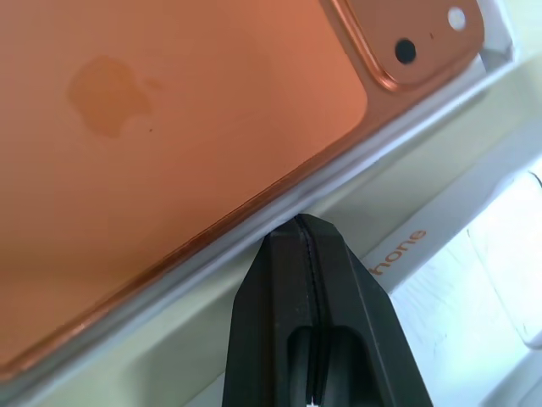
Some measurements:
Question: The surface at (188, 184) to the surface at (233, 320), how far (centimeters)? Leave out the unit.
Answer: 3.2

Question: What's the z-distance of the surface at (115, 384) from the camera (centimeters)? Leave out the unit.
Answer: 8.7

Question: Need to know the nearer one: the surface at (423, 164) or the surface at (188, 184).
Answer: surface at (188, 184)

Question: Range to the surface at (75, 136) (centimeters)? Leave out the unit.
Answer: 7.2

